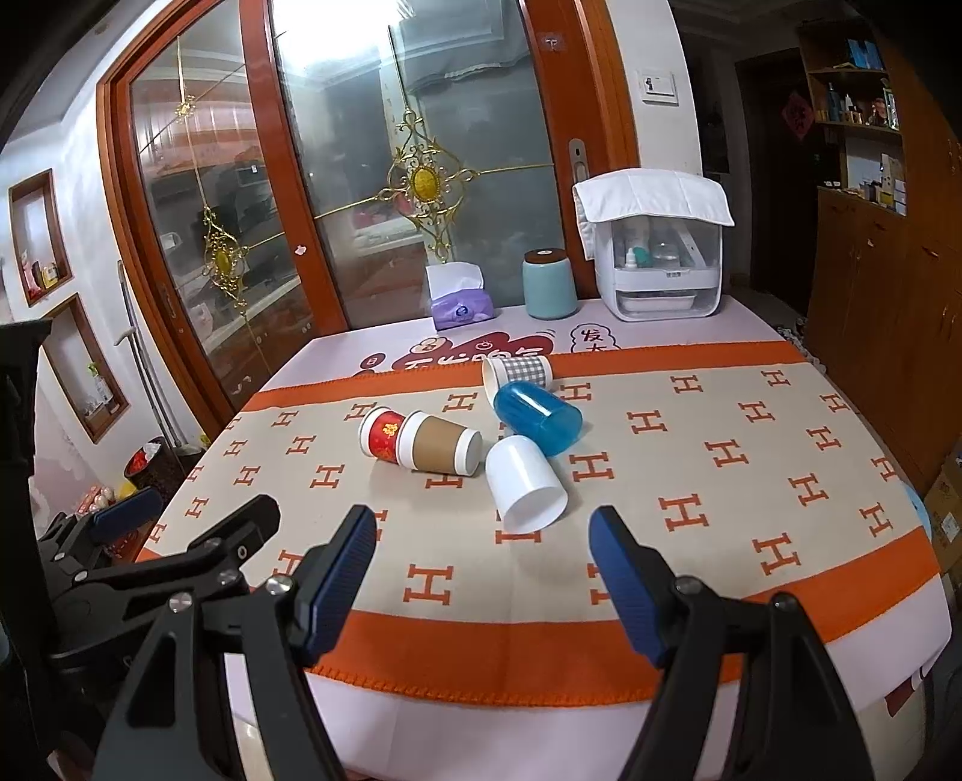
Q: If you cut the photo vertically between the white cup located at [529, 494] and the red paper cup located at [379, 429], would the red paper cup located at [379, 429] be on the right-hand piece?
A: no
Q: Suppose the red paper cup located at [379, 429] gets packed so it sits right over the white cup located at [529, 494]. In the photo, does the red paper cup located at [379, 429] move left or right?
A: right
